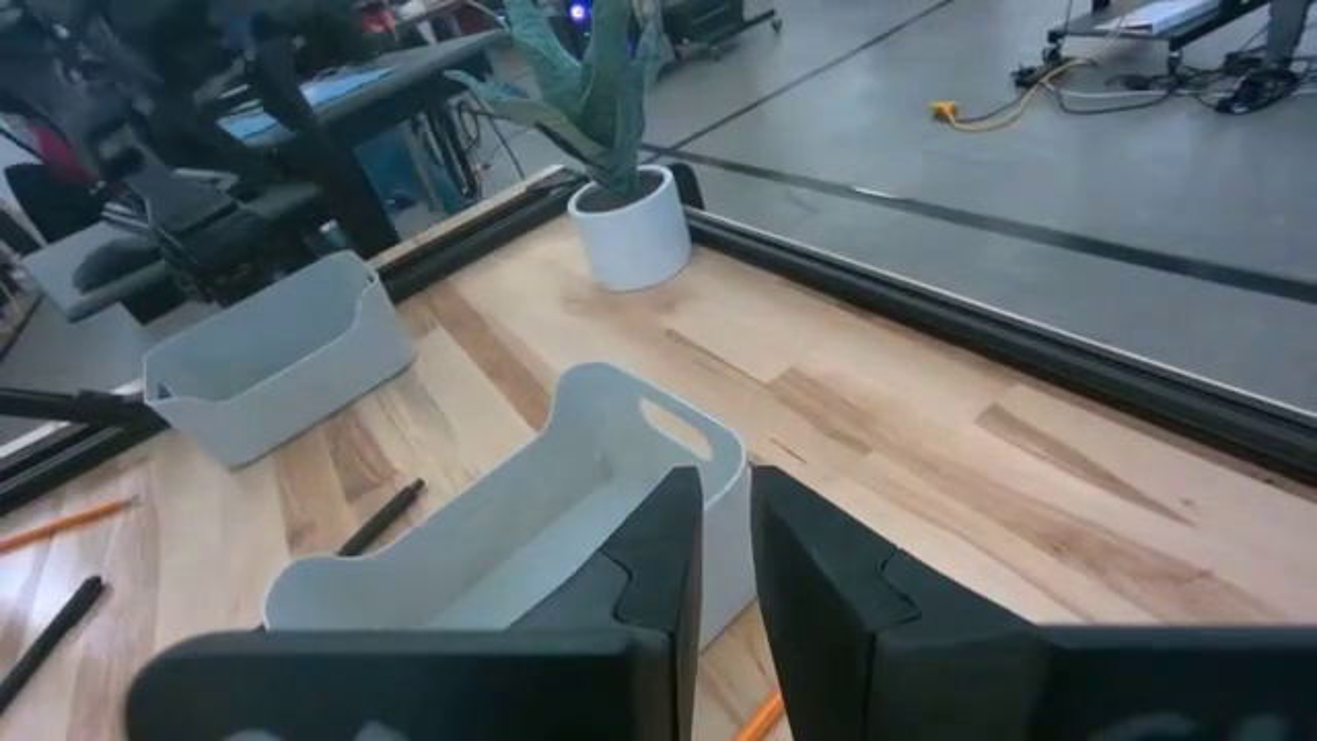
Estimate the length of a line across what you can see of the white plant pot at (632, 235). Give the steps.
Actual span ≈ 8.8 cm
Edges: (585, 246), (682, 214)
Span in pixels = √((682 - 585)² + (246 - 214)²) = 102 px
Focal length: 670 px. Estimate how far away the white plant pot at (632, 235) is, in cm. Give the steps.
Distance = focal length · actual span / span in pixels = 670 · 8.8 / 102 = 57.8 cm
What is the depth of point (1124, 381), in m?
0.340
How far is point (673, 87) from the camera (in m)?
4.547
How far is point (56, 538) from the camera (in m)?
0.542
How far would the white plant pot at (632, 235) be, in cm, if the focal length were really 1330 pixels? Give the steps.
Distance = focal length · actual span / span in pixels = 1330 · 8.8 / 102 = 114.7 cm
